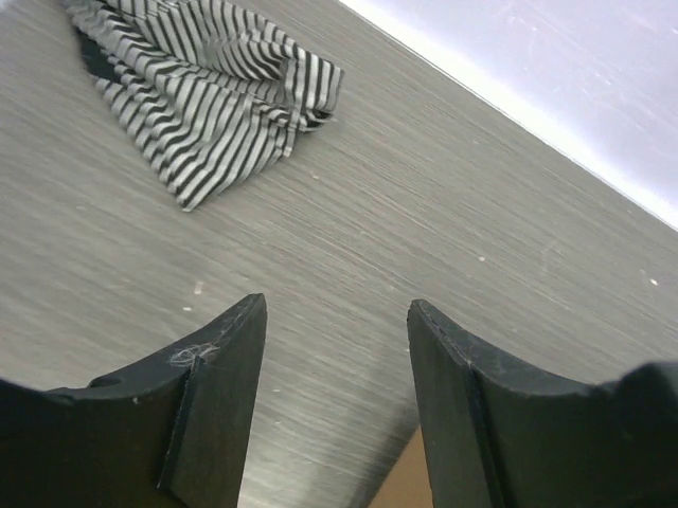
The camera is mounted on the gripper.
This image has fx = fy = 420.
Operator: The spot at (637, 156) and the spot at (175, 125): which one is nearer to the camera?
(A) the spot at (175, 125) (B) the spot at (637, 156)
Robot: A
Operator: Looking at this photo, would you say the spot at (588, 29) is nearer to the camera than the spot at (404, 385)?
(A) No (B) Yes
Robot: A
Operator: Could you estimate how far the spot at (404, 357) is from the camera?
(A) 13.6 inches (B) 42.3 inches (C) 24.0 inches
Robot: A
Operator: What is the depth value of the spot at (12, 101)?
(A) 24.2 inches (B) 49.3 inches (C) 11.9 inches
Robot: C
